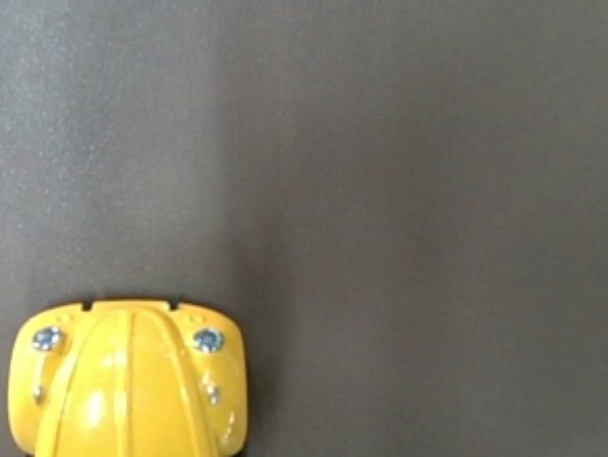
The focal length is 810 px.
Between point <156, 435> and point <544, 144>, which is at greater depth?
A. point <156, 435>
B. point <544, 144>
B.
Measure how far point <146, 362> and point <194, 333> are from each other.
0.012m
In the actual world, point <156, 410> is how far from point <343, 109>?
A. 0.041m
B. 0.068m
B.
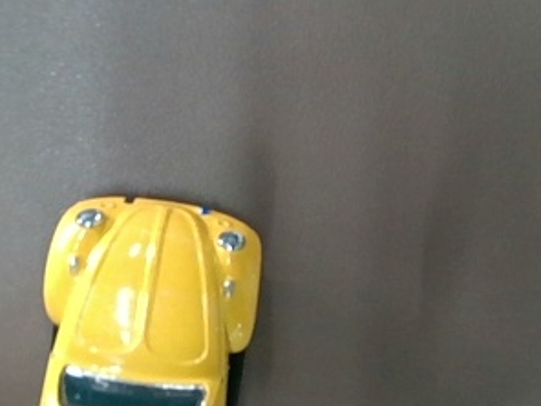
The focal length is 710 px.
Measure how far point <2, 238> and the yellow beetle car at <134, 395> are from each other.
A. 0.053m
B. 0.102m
A.
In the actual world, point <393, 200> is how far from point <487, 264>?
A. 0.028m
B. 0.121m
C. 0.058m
A.
